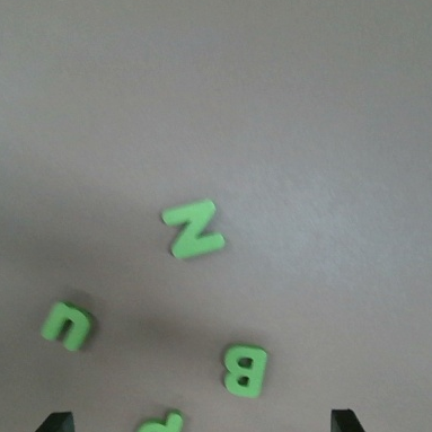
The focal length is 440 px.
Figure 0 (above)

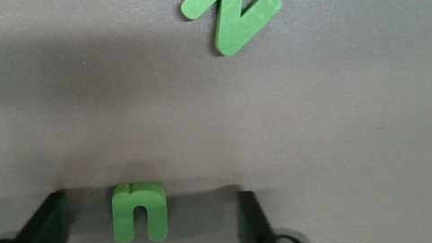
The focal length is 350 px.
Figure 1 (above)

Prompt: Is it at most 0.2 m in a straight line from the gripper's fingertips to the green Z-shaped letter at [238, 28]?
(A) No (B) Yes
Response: B

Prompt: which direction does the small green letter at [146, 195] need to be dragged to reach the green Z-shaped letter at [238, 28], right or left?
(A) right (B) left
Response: A

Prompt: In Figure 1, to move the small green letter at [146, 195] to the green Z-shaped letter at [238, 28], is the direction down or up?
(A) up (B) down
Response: A

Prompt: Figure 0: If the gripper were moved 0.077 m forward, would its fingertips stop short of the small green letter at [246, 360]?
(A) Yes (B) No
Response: A

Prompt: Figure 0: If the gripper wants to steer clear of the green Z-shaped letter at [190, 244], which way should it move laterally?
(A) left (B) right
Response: B

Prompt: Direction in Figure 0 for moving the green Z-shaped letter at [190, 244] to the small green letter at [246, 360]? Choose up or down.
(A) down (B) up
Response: A

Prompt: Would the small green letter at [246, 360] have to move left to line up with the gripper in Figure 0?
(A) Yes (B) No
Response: A

